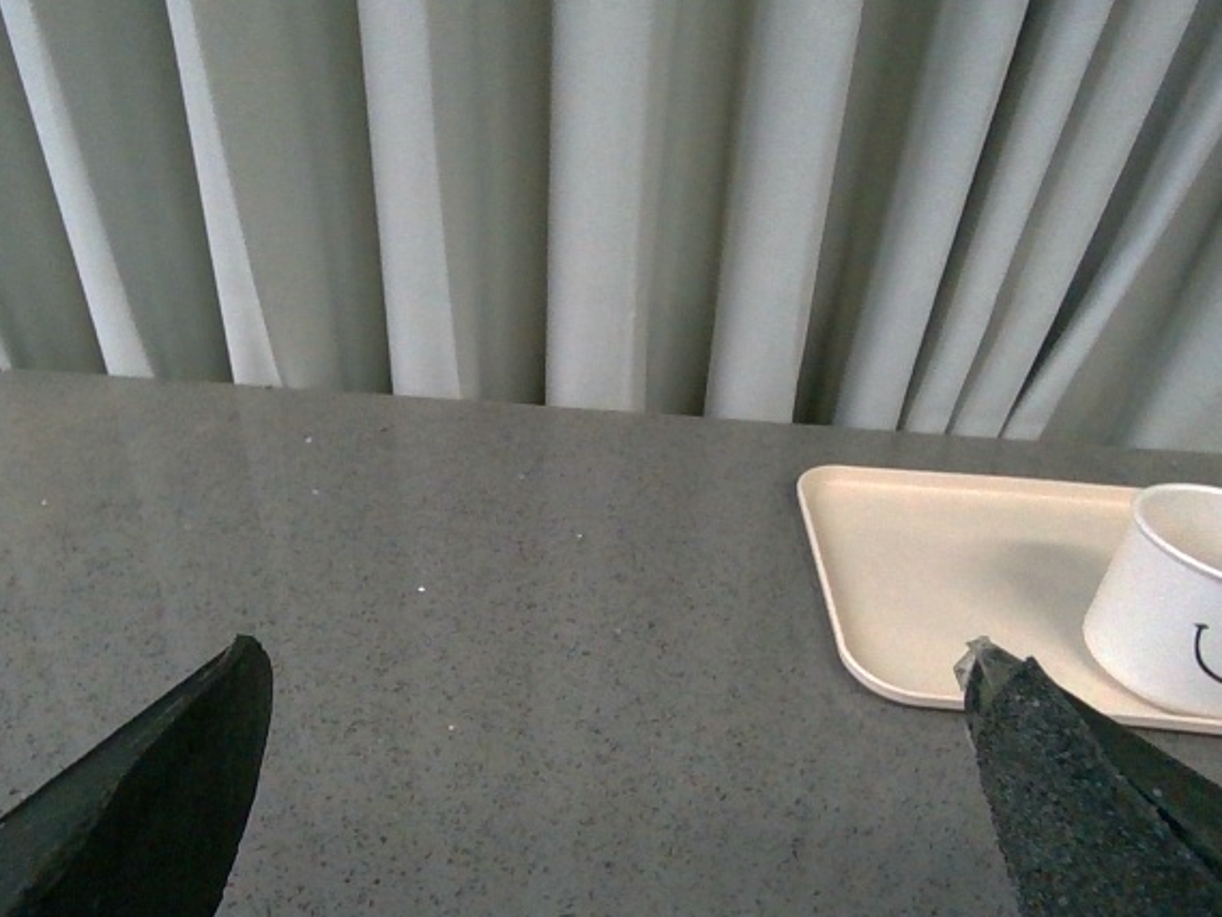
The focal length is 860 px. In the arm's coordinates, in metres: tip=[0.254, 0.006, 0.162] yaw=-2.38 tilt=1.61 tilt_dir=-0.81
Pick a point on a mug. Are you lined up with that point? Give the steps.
Mug: at (1152, 626)
Going straight down, the gripper lands: below the picture
Offset right in the picture ≈ 0.286 m
Offset up in the picture ≈ 0.242 m
Picture right, in the arm's axes = (cos(yaw), sin(yaw)) = (cos(-2.38), sin(-2.38)) = (-0.724, -0.690)
Picture up, in the arm's axes = (-sin(yaw), cos(yaw)) = (0.690, -0.724)
Move = offset right * picture right + offset up * picture up = 0.286 * (-0.724, -0.690) + 0.242 * (0.690, -0.724) = (-0.040, -0.373) m
Goal = tip + move = (0.254, 0.006) + (-0.040, -0.373) = (0.214, -0.367) m
Length of the move = sqrt((-0.040)^2 + (-0.373)^2) = 0.375 m
Lined up (within 0.02 m)? 0.375 >= 0.02, so no
